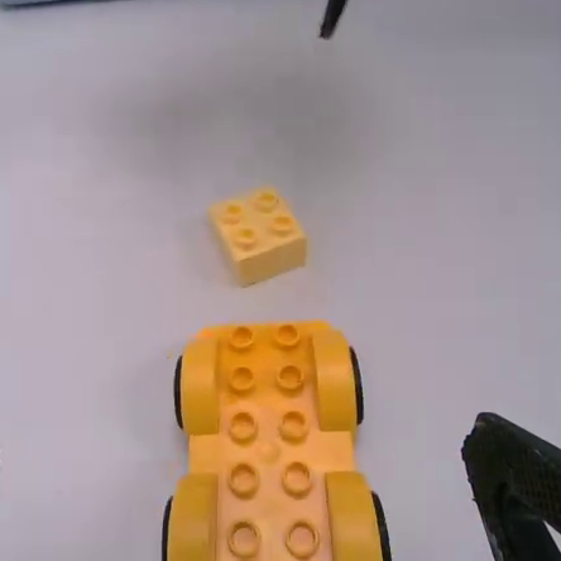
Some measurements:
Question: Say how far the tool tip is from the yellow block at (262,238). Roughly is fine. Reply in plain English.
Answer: Straight-line range from the fingertips to the yellow block at (262,238): 12 centimetres.

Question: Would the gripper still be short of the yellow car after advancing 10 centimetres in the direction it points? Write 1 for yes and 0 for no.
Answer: 0

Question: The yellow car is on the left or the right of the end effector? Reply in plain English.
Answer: To bring the tool in line with the yellow car, nudge it right.

